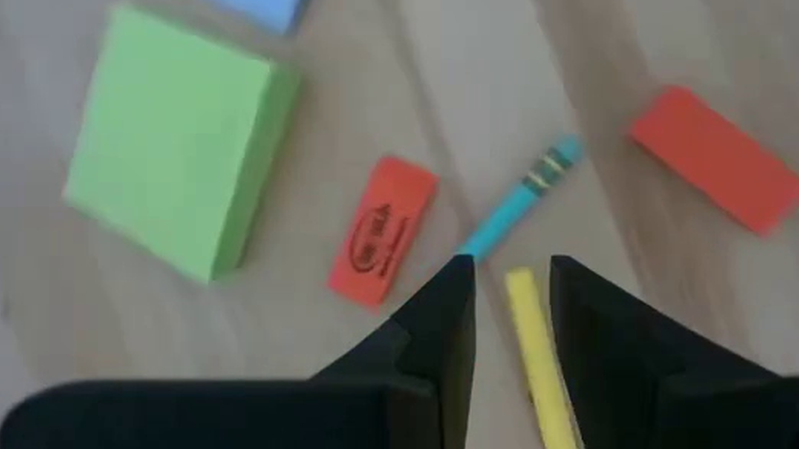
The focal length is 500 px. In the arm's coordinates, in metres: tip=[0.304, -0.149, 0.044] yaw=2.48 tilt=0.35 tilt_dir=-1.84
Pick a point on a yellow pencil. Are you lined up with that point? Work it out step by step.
Yellow pencil: at (541, 362)
Going straight down, the gripper lands at: (523, 249)
Offset right in the image ≈ 0.006 m
Offset up in the image ≈ -0.035 m
Image right, in the arm's axes = (cos(yaw), sin(yaw)) = (cos(2.48), sin(2.48)) = (-0.789, 0.614)
Image up, in the arm's axes = (-sin(yaw), cos(yaw)) = (-0.614, -0.789)
Move = offset right * image right + offset up * image up = 0.006 * (-0.789, 0.614) + (-0.035) * (-0.614, -0.789) = (0.017, 0.031) m
New position = tip + move = (0.304, -0.149) + (0.017, 0.031) = (0.321, -0.118) m
Distance to move = sqrt(0.017^2 + 0.031^2) = 0.035 m
Lined up (within 0.02 m)? 0.035 >= 0.02, so no
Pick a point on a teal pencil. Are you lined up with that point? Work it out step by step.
Teal pencil: at (521, 199)
Going straight down, the gripper lands at: (523, 249)
Offset right in the image ≈ -0.001 m
Offset up in the image ≈ 0.016 m
Image right, in the arm's axes = (cos(yaw), sin(yaw)) = (cos(2.48), sin(2.48)) = (-0.789, 0.614)
Image up, in the arm's axes = (-sin(yaw), cos(yaw)) = (-0.614, -0.789)
Move = offset right * image right + offset up * image up = -0.001 * (-0.789, 0.614) + 0.016 * (-0.614, -0.789) = (-0.009, -0.013) m
New position = tip + move = (0.304, -0.149) + (-0.009, -0.013) = (0.295, -0.162) m
Distance to move = sqrt((-0.009)^2 + (-0.013)^2) = 0.016 m
Lined up (within 0.02 m)? 0.016 < 0.02, so yes
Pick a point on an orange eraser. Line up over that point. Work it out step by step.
Orange eraser: at (383, 229)
Going straight down, the gripper lands at: (523, 249)
Offset right in the image ≈ -0.046 m
Offset up in the image ≈ 0.006 m
Image right, in the arm's axes = (cos(yaw), sin(yaw)) = (cos(2.48), sin(2.48)) = (-0.789, 0.614)
Image up, in the arm's axes = (-sin(yaw), cos(yaw)) = (-0.614, -0.789)
Move = offset right * image right + offset up * image up = -0.046 * (-0.789, 0.614) + 0.006 * (-0.614, -0.789) = (0.033, -0.033) m
New position = tip + move = (0.304, -0.149) + (0.033, -0.033) = (0.337, -0.182) m
Distance to move = sqrt(0.033^2 + (-0.033)^2) = 0.047 m
Lined up already (within 0.02 m)? 0.047 >= 0.02, so no
